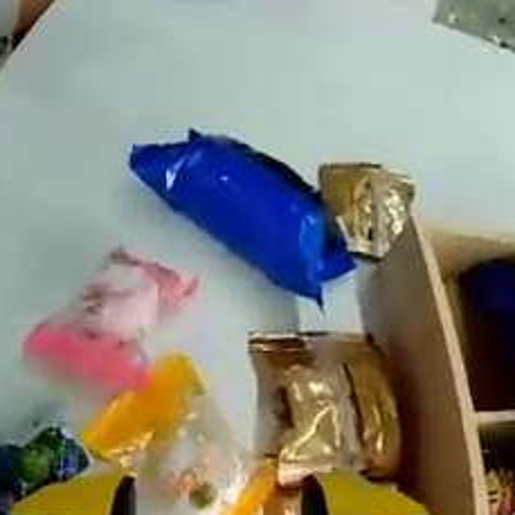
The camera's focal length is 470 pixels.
Which one is less deep in the scene, the pink packet located at column 88, row 342 or the blue packet located at column 239, row 194? Answer: The pink packet
The blue packet located at column 239, row 194 — how wide is it in reality? Answer: 4.7 cm
Tell me the distance between the pink packet located at column 88, row 342 and the blue packet located at column 239, row 194. Answer: 9.2 cm
how long the blue packet located at column 239, row 194 in real life Answer: 10.7 cm
